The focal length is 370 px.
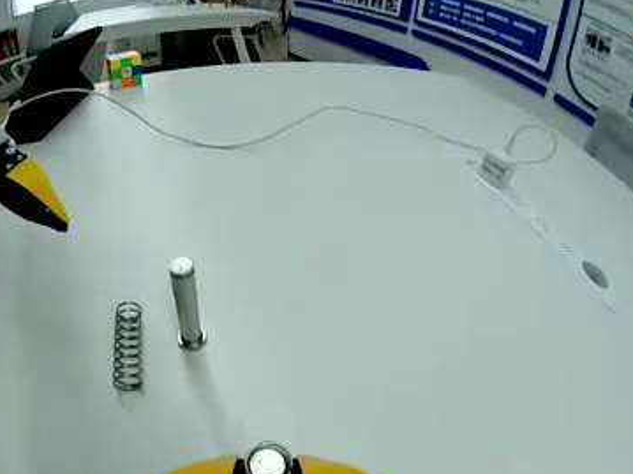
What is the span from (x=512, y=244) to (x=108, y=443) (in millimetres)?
356

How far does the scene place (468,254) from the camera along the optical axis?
0.297 m

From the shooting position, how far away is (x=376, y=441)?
163 mm

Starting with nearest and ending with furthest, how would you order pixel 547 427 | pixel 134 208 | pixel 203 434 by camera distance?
1. pixel 203 434
2. pixel 547 427
3. pixel 134 208

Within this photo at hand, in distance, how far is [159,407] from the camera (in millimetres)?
157

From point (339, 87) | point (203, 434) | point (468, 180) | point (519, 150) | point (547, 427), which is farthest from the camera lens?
point (339, 87)

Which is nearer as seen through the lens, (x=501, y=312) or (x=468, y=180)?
(x=501, y=312)

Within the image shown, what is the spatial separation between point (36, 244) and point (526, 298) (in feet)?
1.290

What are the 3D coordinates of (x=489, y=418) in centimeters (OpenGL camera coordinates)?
(10.4, -10.0, -18.0)

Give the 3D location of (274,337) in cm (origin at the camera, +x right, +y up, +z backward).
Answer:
(-2.3, -5.7, -20.3)

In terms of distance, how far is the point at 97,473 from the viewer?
123mm

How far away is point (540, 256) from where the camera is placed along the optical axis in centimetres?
32.0

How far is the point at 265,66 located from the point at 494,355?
2.199 ft

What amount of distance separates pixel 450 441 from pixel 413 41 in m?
2.928

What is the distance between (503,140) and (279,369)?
57.5 centimetres

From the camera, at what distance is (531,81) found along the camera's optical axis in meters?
1.795

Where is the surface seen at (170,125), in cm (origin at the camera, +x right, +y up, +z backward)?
(-17.2, 13.9, -41.3)

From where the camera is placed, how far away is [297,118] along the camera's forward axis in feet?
1.525

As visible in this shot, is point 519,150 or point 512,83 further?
point 512,83

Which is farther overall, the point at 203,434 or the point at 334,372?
the point at 334,372

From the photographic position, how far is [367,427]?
16.9cm

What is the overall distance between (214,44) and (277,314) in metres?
2.304

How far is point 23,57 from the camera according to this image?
68.69 inches
